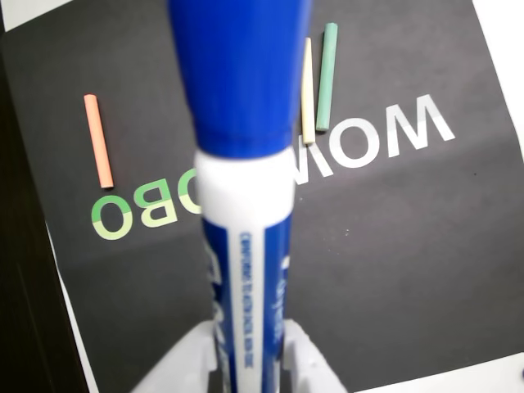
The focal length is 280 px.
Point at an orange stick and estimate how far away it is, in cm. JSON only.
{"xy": [90, 98], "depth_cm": 24.4}
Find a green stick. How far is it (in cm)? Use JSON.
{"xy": [332, 29], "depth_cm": 21.9}
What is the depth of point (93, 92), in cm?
25.2
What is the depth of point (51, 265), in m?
0.962
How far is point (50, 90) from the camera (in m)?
0.257
